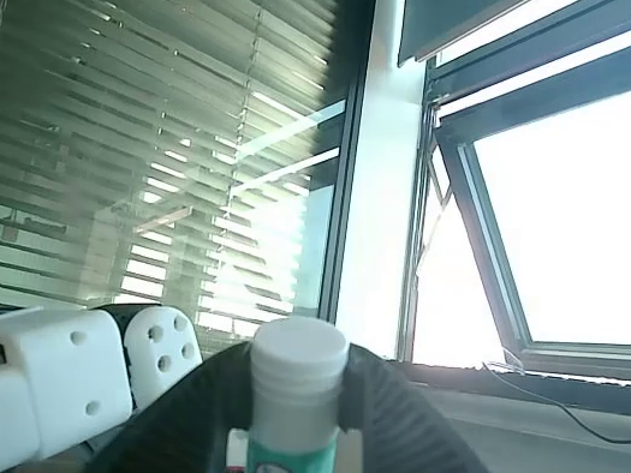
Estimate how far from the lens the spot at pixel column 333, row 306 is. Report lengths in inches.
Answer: 32.2
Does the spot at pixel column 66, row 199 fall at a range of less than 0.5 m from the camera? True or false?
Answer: false
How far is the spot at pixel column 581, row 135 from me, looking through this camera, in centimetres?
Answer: 86.2
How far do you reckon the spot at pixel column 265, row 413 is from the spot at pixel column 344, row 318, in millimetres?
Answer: 722
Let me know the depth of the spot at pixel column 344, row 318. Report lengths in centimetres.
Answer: 83.0
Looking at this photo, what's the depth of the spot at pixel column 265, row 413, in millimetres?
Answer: 115
